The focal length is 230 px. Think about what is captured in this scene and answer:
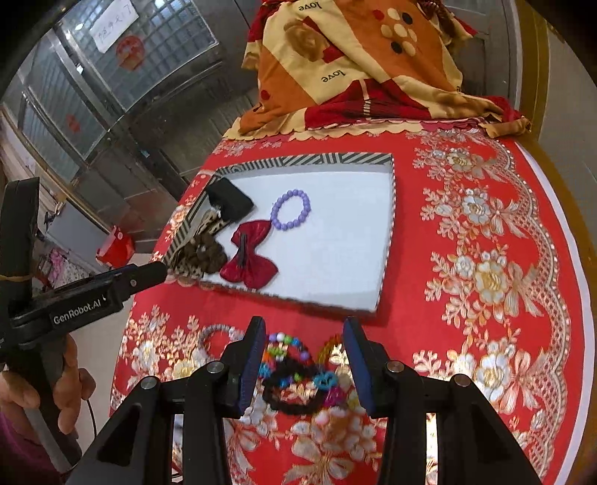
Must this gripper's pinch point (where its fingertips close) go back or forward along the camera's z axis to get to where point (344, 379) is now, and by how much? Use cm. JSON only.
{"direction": "forward", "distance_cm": 7.7}

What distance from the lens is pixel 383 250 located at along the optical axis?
0.842 feet

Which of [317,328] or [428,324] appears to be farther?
[317,328]

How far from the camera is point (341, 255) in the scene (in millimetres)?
272

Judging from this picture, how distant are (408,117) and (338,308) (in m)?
0.43

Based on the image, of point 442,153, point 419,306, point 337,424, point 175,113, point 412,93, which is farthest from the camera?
point 175,113

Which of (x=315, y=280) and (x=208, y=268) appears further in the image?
(x=208, y=268)

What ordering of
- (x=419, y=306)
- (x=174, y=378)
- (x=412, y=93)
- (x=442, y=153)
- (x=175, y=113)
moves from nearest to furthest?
1. (x=419, y=306)
2. (x=174, y=378)
3. (x=442, y=153)
4. (x=412, y=93)
5. (x=175, y=113)

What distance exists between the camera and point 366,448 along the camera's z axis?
0.16 m

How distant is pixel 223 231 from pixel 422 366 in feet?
1.12

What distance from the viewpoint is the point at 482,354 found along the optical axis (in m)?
0.17

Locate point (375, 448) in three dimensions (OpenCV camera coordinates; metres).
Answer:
(0.071, 0.177, 0.161)

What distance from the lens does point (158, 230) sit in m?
1.73

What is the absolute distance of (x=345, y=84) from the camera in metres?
0.41

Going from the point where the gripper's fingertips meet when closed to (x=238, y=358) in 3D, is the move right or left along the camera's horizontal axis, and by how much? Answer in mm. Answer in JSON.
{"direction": "left", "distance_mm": 26}

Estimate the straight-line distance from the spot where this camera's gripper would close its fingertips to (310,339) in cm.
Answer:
11.8

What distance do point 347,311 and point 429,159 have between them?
0.958ft

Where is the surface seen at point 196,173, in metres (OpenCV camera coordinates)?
(-0.570, -0.496, 1.089)

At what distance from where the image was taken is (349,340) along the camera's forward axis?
0.344 feet

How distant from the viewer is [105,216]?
1736 mm

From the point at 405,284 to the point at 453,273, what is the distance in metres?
0.06

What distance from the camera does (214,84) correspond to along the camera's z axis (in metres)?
0.61

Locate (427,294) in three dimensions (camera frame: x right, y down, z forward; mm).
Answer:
(136, 32, 220)

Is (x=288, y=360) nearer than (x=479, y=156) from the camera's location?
Yes

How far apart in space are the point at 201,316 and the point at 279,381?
153 mm

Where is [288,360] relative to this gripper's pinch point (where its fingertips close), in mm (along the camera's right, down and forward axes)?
(-14, 59, 86)

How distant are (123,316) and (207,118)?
6.058ft
